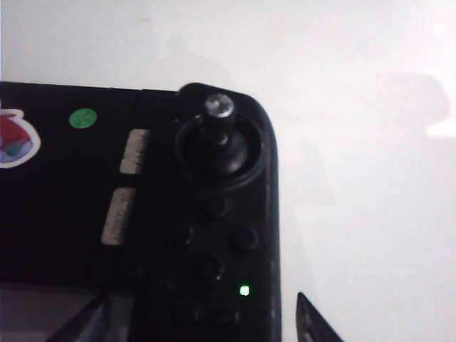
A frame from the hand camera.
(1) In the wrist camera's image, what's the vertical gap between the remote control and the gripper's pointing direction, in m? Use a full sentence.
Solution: Seen from the wrist camera, the remote control sits off the gripper axis vertically, at 0.025 m up.
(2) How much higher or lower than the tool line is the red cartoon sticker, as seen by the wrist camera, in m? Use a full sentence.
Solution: In the gripper frame, the vertical correction needed to align with the red cartoon sticker is 0.030 m up.
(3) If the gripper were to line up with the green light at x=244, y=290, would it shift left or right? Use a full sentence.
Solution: Aligning the TCP with the green light at x=244, y=290 requires a shift to the right.
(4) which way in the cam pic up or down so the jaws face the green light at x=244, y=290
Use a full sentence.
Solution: To point right at the green light at x=244, y=290, the image-frame shift for the gripper is up.
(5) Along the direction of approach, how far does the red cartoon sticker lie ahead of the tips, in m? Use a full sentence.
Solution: Only counting the approach direction, the red cartoon sticker is forward of the fingertip plane by 0.041 m.
